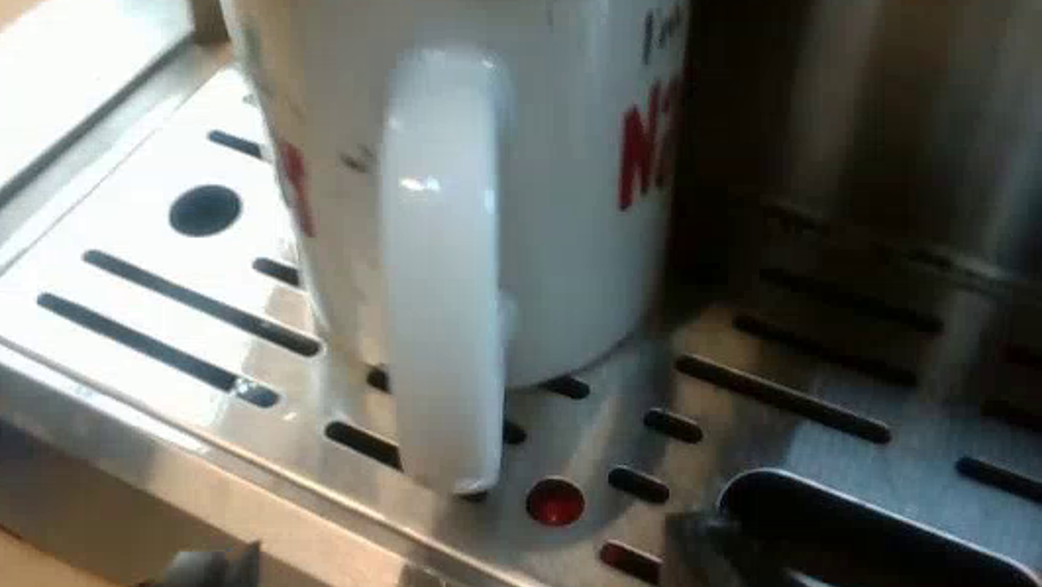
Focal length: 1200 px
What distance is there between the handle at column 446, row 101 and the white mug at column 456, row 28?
1.1 centimeters
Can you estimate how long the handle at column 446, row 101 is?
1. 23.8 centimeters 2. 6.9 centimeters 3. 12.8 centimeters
2
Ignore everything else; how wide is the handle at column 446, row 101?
1.5 centimeters
